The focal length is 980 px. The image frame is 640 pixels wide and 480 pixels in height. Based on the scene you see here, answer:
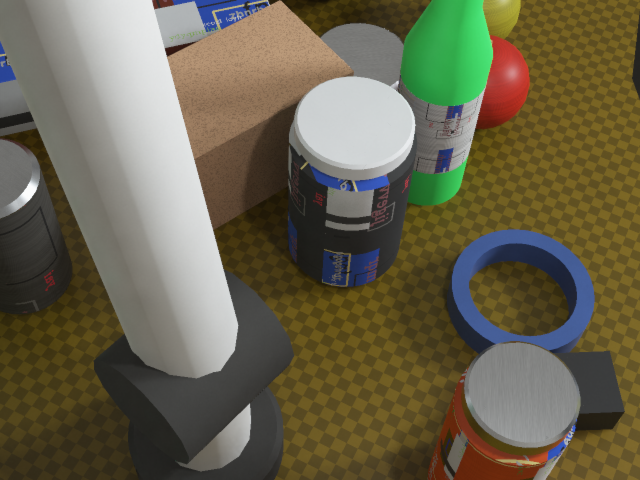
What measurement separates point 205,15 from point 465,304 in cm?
31.1

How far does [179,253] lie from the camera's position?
431 millimetres

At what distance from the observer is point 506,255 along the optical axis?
724mm

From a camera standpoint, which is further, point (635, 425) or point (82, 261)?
point (82, 261)

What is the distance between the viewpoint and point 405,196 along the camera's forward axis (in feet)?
2.143

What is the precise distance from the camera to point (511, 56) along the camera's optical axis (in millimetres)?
756

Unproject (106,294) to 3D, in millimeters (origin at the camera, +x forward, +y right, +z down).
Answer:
(705, -153, 39)

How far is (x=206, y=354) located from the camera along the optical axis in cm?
49.1

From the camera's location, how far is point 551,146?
31.26 inches

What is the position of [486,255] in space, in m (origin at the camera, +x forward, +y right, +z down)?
(0.712, 0.121, 0.011)

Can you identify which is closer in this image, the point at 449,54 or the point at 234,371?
the point at 234,371

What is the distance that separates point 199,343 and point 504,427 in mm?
162

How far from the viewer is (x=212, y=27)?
0.774 meters

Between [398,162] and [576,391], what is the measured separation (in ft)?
0.593

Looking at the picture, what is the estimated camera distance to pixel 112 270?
1.430 ft

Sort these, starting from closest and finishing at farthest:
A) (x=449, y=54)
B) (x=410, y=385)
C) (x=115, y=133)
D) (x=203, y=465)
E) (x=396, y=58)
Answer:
(x=115, y=133)
(x=203, y=465)
(x=449, y=54)
(x=410, y=385)
(x=396, y=58)

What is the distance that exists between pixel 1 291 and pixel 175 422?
228mm
